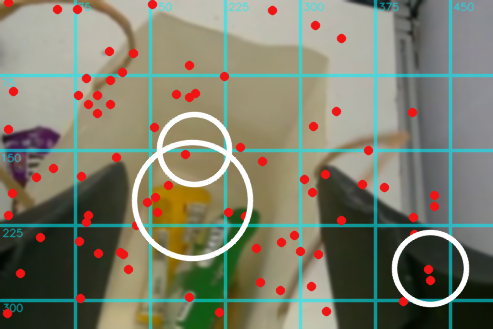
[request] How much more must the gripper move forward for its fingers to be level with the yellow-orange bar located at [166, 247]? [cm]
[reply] 10.6 cm in the pointing direction.
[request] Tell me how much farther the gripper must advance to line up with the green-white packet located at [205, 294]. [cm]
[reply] About 4.9 cm, forward only.
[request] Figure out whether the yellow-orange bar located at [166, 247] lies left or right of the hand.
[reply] I'd say left.
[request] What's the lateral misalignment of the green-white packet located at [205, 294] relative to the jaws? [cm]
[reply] My estimate is 2.4 cm to the left.
